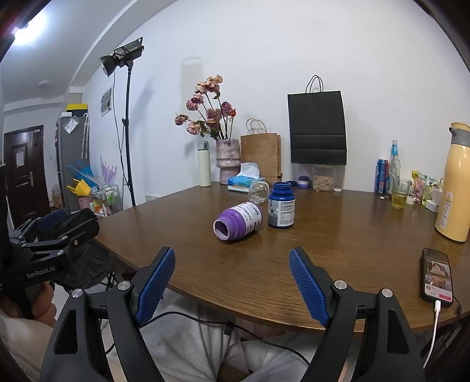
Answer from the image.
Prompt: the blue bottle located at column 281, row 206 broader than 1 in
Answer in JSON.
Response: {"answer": true}

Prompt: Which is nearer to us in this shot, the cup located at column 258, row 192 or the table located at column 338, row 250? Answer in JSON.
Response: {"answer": "table"}

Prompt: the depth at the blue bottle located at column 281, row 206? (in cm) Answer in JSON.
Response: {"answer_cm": 38.0}

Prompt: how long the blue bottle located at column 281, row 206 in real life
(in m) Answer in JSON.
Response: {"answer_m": 0.106}

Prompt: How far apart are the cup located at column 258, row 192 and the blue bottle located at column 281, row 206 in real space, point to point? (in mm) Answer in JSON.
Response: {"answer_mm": 204}

